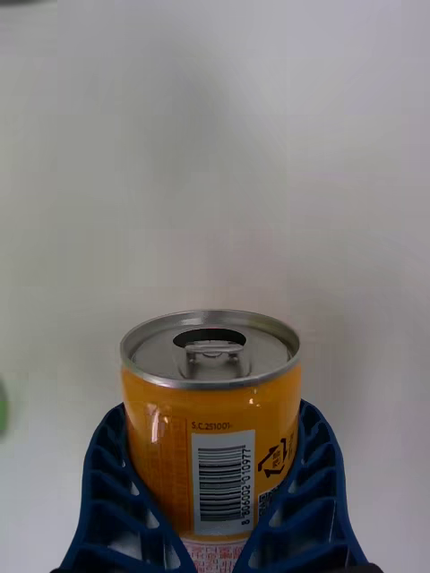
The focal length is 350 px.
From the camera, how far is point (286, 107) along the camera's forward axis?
15.0 cm

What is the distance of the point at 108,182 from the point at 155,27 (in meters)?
0.073

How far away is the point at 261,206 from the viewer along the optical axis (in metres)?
0.155

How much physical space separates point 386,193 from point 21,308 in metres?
0.185

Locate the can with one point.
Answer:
(210,421)

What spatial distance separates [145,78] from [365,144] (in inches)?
4.08

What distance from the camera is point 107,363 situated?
176 millimetres

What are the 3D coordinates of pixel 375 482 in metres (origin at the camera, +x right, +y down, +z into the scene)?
(0.071, 0.086, 0.153)

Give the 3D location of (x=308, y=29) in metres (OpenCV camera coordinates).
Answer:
(0.040, -0.108, 0.146)

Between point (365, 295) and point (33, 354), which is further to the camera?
point (33, 354)

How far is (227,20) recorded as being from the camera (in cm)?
15.3

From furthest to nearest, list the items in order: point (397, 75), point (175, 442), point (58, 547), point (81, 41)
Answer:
point (58, 547) > point (81, 41) > point (397, 75) > point (175, 442)

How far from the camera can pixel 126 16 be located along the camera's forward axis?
162mm

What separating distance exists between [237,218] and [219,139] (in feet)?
0.119

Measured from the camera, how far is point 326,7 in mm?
144

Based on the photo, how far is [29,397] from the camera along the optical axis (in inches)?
7.38

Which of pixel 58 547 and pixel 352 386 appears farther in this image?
pixel 58 547

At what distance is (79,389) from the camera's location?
18.1 cm
